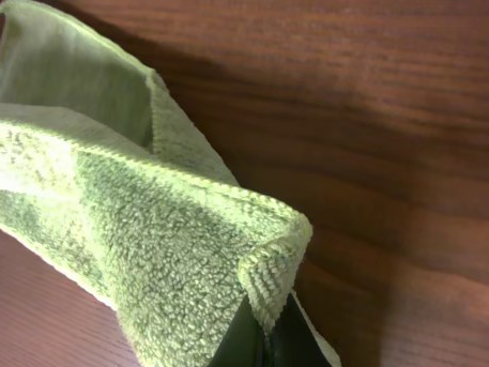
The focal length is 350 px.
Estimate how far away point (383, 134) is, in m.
0.155
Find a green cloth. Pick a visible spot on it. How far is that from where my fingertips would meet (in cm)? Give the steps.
Where the fingertips would meet: at (260, 318), depth: about 9.5 cm
Green cloth: at (77, 156), depth: about 16.6 cm
Ahead = object depth - fingertip depth = 16.6 - 9.5 = 7.1 cm
Right of the fingertips: about -8.8 cm
Down from the fingertips: about -5.1 cm
Distance = sqrt(ahead^2 + right^2 + down^2) = sqrt(7.1^2 + (-8.8)^2 + (-5.1)^2) = 12.4 cm
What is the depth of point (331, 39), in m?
0.161
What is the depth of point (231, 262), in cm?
13.4
